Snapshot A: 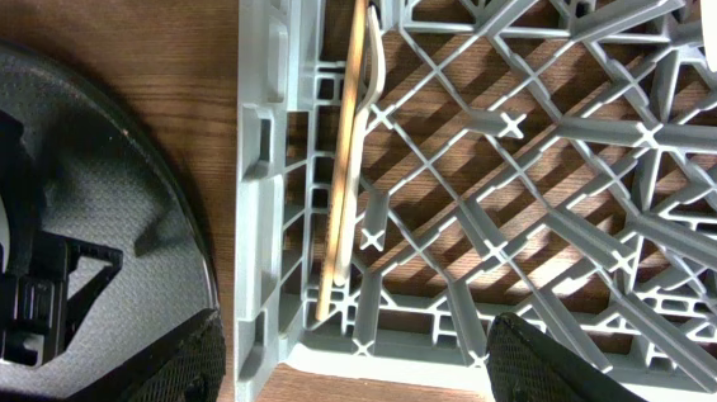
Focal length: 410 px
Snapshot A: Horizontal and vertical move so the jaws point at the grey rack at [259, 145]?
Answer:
left 4.5 cm, up 0.8 cm
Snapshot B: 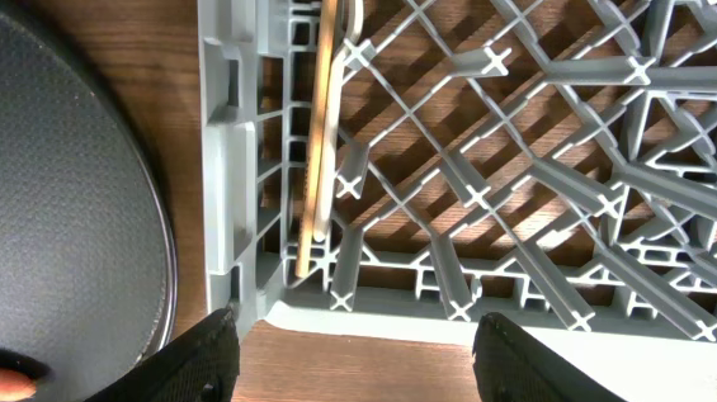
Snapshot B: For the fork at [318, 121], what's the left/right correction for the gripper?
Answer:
left 2.1 cm
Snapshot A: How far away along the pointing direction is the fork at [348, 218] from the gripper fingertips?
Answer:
about 13.8 cm
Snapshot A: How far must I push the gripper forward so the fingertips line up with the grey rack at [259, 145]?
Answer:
about 10.8 cm
